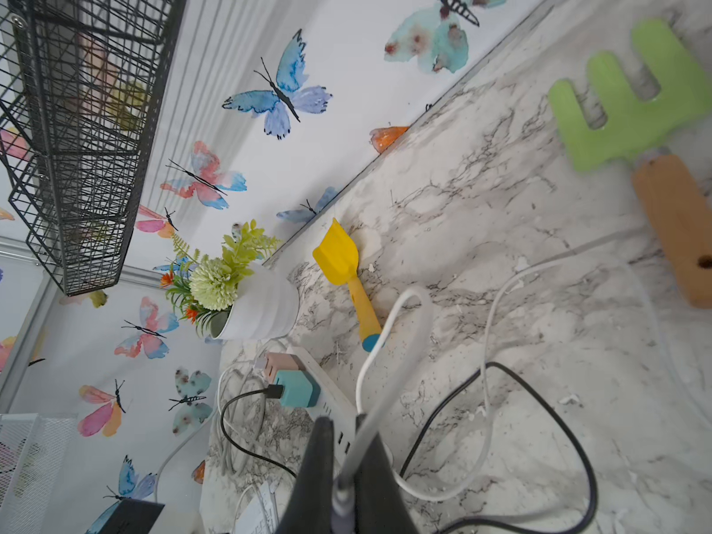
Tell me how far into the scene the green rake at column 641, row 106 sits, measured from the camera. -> ~21.1 cm
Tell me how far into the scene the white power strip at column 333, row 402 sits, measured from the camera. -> ~34.3 cm
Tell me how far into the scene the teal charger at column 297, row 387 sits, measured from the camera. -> ~35.0 cm
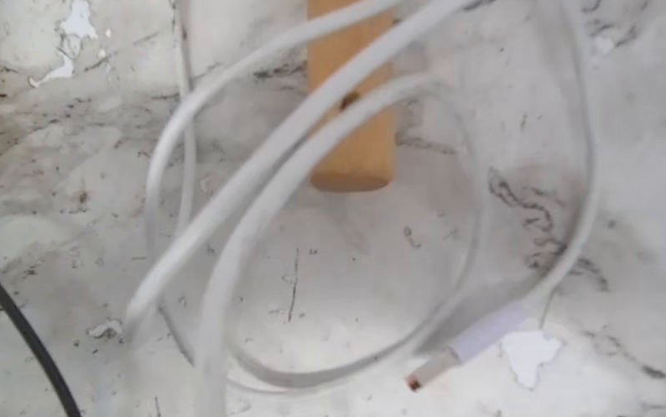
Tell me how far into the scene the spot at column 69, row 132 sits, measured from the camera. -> ~17.8 cm
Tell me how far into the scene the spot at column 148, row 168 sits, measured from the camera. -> ~17.5 cm
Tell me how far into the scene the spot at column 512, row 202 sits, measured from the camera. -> ~16.8 cm
